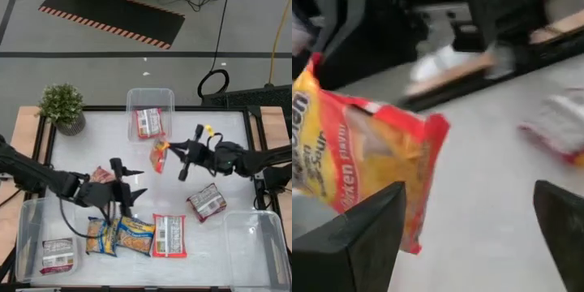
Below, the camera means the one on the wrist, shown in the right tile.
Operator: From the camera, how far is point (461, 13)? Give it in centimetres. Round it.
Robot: 16
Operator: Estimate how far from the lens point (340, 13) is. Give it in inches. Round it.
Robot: 8
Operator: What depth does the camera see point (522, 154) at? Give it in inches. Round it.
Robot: 16
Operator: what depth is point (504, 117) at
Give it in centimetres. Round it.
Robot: 49
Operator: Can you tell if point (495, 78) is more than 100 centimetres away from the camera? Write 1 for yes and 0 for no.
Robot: 0
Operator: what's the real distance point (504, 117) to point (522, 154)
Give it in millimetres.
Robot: 111
